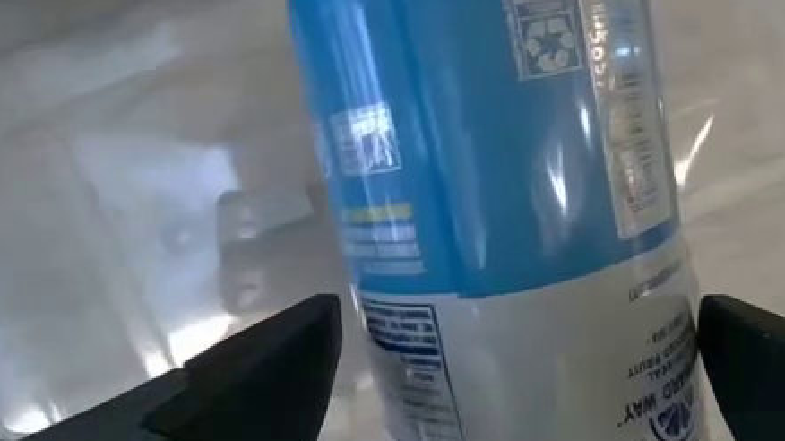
In the wrist-mounted camera's picture, how far above or below the tool's aim does the can @ (468, 8) appear? I need it in centimeters. Roughly is fine.
up 6 centimeters

Which side of the fingers is the can @ (468, 8) on, and how far over? I need it in centimeters. Roughly is fine.
left 1 centimeter

From this vantage point, how far off is the can @ (468, 8)? I need it in centimeters. Roughly is fine.
approx. 8 centimeters

